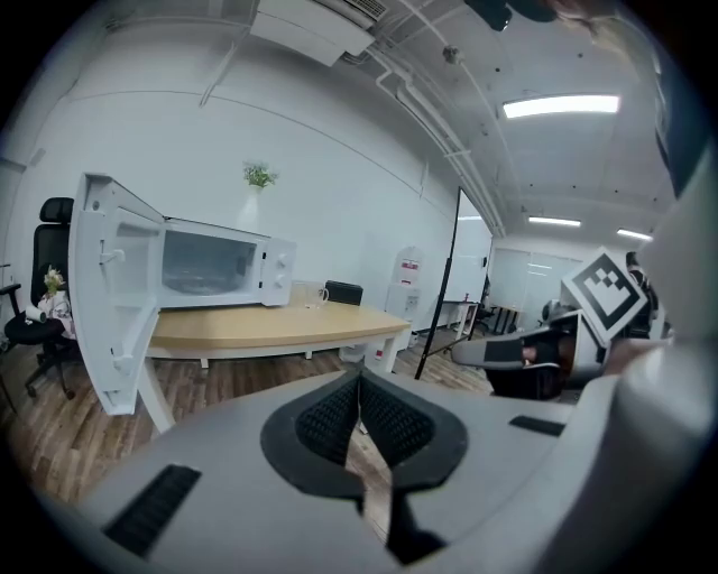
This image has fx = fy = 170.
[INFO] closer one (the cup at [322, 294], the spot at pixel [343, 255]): the cup at [322, 294]
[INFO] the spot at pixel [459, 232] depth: 1168 millimeters
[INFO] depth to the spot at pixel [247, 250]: 560 millimeters
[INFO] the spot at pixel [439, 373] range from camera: 1711 millimeters
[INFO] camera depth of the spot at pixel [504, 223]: 4081 millimeters
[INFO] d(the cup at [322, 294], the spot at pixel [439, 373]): 1762 millimeters
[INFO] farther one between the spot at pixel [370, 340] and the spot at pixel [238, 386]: the spot at pixel [238, 386]
